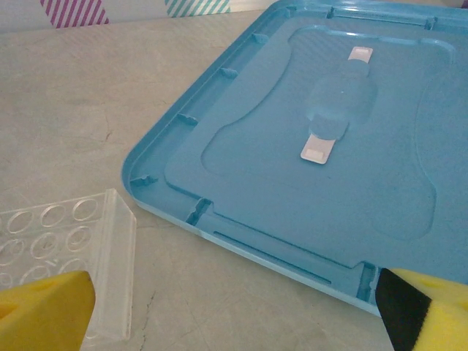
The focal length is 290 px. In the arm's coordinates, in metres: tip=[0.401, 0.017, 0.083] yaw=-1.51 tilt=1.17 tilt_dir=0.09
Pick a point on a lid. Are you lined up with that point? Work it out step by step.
Lid: pixel (311, 155)
Spot straight below the gripper: (245, 335)
Error right in the picture ≈ 0.051 m
Error up in the picture ≈ 0.112 m
Picture right, in the arm's axes = (cos(yaw), sin(yaw)) = (cos(-1.51), sin(-1.51)) = (0.061, -0.998)
Picture up, in the arm's axes = (-sin(yaw), cos(yaw)) = (0.998, 0.061)
Move = error right × picture right + error up × picture up = 0.051 × (0.061, -0.998) + 0.112 × (0.998, 0.061) = (0.115, -0.044) m
Goal = tip + move = (0.401, 0.017) + (0.115, -0.044) = (0.516, -0.027) m
Length of the move = √(0.115² + (-0.044)²) = 0.123 m
Lined up (within 0.02 m)? 0.123 ≥ 0.02, so no
